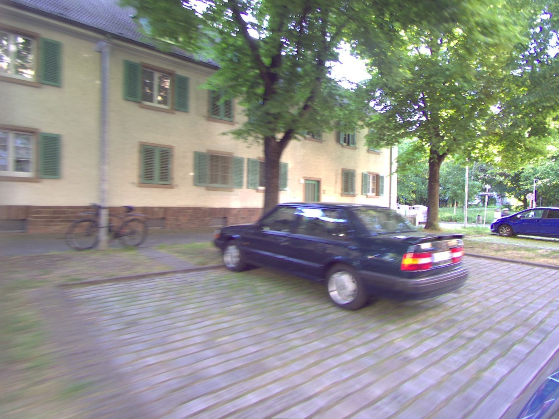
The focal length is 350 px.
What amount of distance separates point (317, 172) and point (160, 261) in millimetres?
12721

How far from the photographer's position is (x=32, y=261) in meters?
6.41

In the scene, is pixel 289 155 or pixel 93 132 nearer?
pixel 93 132

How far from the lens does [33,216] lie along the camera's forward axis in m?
10.5

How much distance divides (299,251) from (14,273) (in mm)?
4548

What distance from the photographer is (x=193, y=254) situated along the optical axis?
25.6ft

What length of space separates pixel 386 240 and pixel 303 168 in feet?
45.5

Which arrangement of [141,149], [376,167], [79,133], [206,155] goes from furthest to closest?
[376,167], [206,155], [141,149], [79,133]

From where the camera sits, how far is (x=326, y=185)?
19210 mm

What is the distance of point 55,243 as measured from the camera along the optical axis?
8.73 meters

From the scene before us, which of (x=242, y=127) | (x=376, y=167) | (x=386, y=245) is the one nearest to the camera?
(x=386, y=245)

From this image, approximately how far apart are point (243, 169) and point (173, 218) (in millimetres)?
3827

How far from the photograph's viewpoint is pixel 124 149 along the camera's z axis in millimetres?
12200

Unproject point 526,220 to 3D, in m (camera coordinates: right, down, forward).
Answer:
(11.48, 0.50, 16.11)

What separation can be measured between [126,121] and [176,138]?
1.86 metres

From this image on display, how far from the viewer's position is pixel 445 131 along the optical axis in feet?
46.4

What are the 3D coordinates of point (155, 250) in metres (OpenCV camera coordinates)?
(-2.92, 0.94, 8.21)

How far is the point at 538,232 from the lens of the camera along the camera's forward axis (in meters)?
15.7

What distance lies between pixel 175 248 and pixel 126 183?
504 centimetres

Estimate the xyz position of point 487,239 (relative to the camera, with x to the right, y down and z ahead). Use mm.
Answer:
(8607, 1191, 14371)

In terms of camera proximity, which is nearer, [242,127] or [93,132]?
[242,127]

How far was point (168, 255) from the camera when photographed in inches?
299

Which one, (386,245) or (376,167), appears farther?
(376,167)
